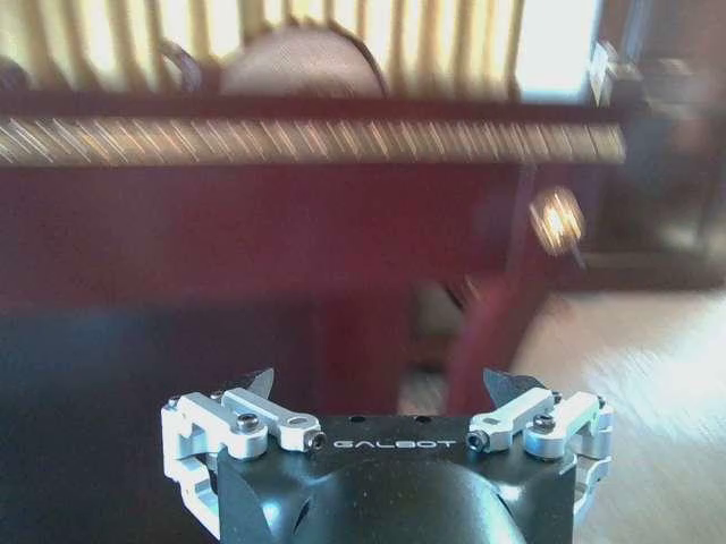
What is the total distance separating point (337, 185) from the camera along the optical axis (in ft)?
1.069

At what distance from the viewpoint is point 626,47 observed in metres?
1.531

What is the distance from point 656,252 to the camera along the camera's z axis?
6.198ft

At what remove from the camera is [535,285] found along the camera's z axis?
0.422 metres

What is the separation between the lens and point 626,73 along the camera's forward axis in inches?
60.68

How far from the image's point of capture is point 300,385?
2.787 ft
